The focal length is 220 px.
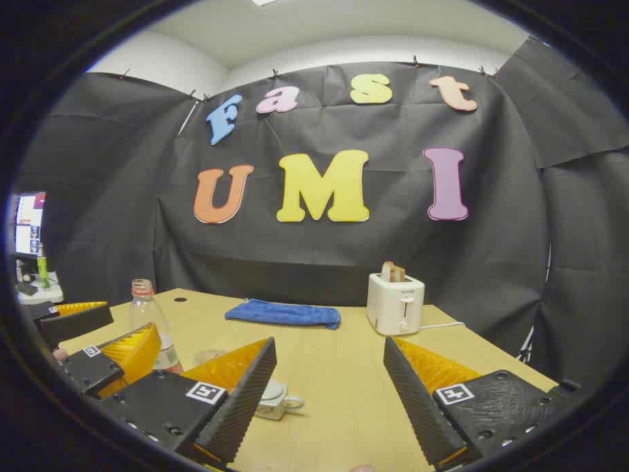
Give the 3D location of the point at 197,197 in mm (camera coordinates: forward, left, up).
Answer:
(981, 597, 226)

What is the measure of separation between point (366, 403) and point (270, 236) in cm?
72.7

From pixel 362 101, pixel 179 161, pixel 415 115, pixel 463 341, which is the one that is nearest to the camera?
pixel 463 341

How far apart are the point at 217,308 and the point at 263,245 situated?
334 mm

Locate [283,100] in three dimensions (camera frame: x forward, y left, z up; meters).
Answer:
(0.948, 0.186, 0.827)

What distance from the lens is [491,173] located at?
0.586 meters

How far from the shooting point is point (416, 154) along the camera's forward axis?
0.706 meters

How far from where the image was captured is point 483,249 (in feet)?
1.995

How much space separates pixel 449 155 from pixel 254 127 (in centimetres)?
92.0

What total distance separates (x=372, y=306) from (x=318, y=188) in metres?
0.530

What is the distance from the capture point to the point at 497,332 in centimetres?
54.8

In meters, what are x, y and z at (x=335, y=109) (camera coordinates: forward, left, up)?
(0.855, -0.081, 0.671)

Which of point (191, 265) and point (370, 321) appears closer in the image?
point (370, 321)

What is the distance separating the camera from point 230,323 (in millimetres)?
589

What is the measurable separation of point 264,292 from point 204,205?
0.557 m

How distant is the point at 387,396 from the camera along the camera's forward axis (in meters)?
0.256

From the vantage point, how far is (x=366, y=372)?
347 millimetres

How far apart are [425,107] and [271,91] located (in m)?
0.849

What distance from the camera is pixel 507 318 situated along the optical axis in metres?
0.534

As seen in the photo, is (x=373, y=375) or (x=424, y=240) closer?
(x=373, y=375)

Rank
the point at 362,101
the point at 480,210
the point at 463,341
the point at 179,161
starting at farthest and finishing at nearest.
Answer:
1. the point at 179,161
2. the point at 362,101
3. the point at 480,210
4. the point at 463,341

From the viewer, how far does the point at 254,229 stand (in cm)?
87.5
